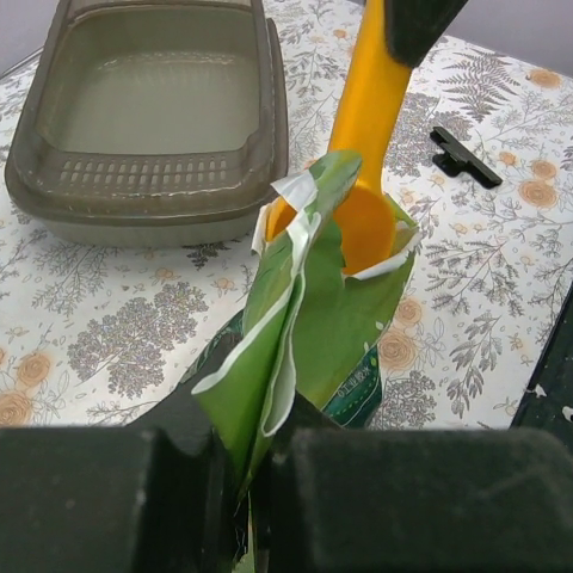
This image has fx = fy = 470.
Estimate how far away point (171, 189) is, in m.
0.400
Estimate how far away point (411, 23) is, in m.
0.160
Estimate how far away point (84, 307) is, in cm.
43.1
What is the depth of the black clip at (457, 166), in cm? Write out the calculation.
Physical size ≈ 3.7 cm
Edges: (449, 176), (470, 152)
Apparent size = √((470 − 449)² + (176 − 152)²) = 32 px
Depth = focal length × physical size ÷ apparent size = 470 × 3.7 ÷ 32 = 54.3 cm
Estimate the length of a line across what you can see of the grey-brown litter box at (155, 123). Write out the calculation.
Physical size ≈ 25.1 cm
Edges: (19, 123), (287, 123)
Apparent size = 287 − 19 = 268 px
